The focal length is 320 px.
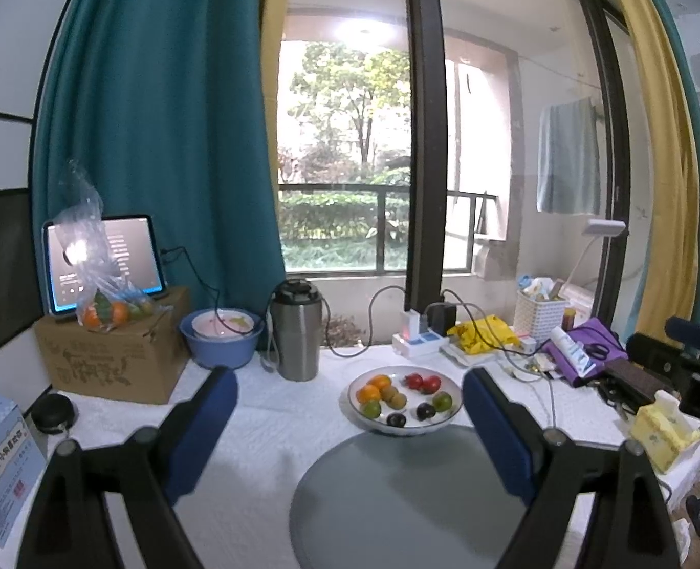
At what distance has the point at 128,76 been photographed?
0.396m

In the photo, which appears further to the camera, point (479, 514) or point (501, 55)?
point (501, 55)

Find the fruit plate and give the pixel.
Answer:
[402, 407]

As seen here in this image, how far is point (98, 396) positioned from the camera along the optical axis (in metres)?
0.385

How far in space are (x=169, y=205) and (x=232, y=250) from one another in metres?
0.175

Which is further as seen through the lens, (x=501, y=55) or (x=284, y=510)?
(x=501, y=55)

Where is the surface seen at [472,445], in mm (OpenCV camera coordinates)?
(170, 223, 370)

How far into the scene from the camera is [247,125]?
0.442 m

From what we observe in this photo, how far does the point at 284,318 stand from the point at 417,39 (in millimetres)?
716

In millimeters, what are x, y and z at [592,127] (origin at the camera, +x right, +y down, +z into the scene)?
(913, -590, 796)

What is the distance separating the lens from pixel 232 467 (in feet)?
1.059

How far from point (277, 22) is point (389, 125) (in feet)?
1.251

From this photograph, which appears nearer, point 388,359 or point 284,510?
point 284,510

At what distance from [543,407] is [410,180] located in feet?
1.917

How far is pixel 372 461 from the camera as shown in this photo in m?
0.353

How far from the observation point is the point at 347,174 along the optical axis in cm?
72.8

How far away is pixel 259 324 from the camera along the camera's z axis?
0.577m

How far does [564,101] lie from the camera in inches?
29.29
